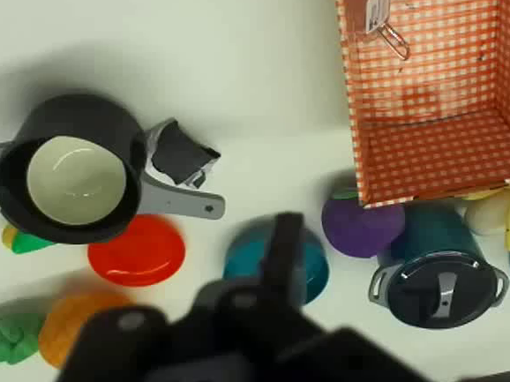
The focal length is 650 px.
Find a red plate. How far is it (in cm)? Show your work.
Pixel: (138, 258)
Edge pixels: (103, 277), (177, 231)
Size in pixels = sqrt((177 - 103)^2 + (277 - 231)^2) = 87 px
Physical size ≈ 9.2 cm
Distance from the camera = focal length * physical size / size in pixels = 650 * 9.2 / 87 = 68.7 cm
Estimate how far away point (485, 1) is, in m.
0.581
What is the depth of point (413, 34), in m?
0.587
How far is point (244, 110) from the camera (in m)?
0.607
